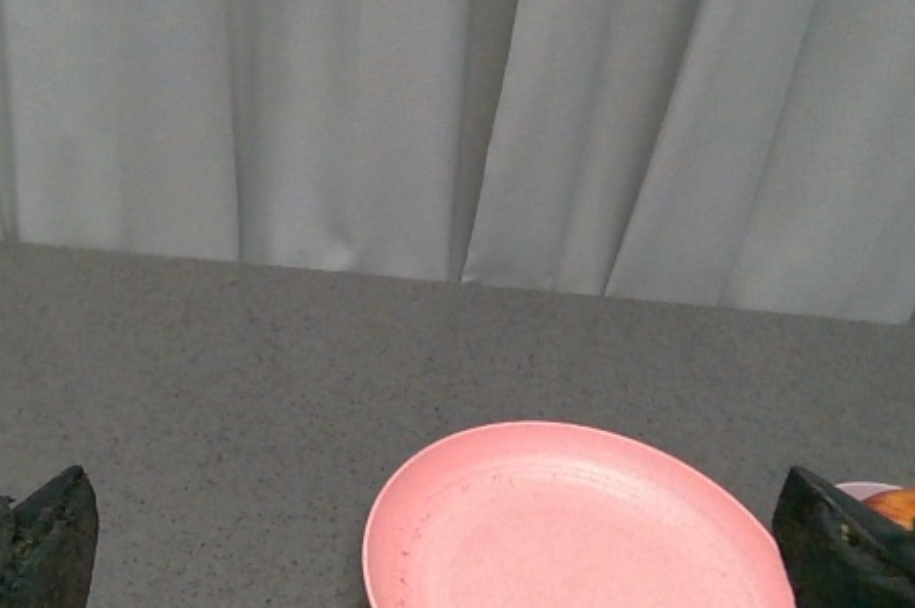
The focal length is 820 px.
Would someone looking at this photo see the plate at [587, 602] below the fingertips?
Yes.
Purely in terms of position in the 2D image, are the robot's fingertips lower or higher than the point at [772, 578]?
The robot's fingertips are higher in the 2D image.
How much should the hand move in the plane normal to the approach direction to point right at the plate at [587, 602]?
Aligning the claw with the plate at [587, 602] in the end effector's frame takes 11.4 centimeters to the right and 26.6 centimeters down.
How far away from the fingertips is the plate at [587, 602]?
The fingertips are 36.6 centimeters from the plate at [587, 602].
